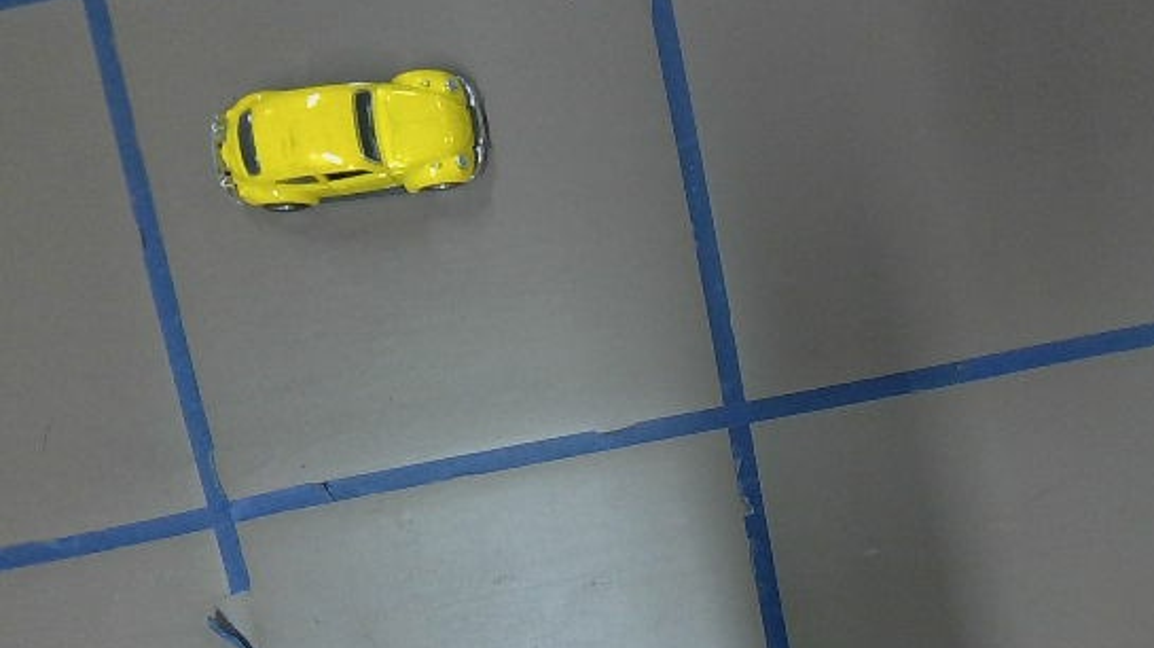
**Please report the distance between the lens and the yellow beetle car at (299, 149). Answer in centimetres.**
40.5

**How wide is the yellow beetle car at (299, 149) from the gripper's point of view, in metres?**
0.044

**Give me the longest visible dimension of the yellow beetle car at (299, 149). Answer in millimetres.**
115

